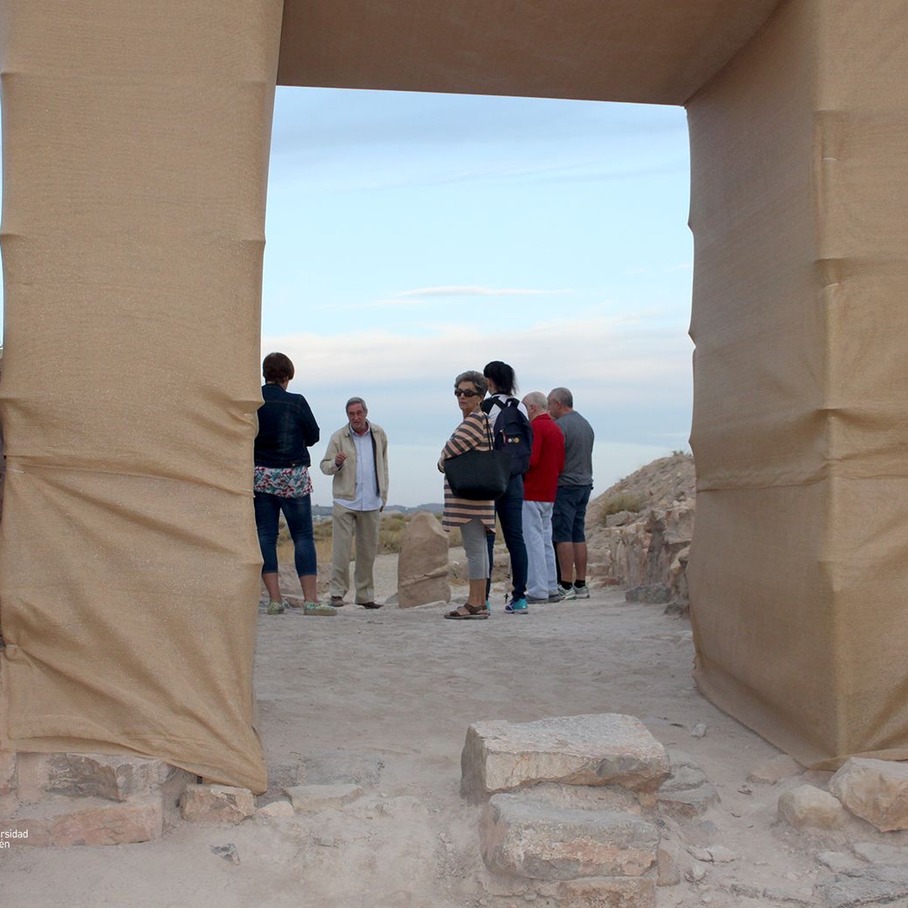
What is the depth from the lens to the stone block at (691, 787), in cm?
393.9
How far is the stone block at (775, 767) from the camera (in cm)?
415.6
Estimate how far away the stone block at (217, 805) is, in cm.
354.1
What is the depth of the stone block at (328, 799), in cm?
371.3
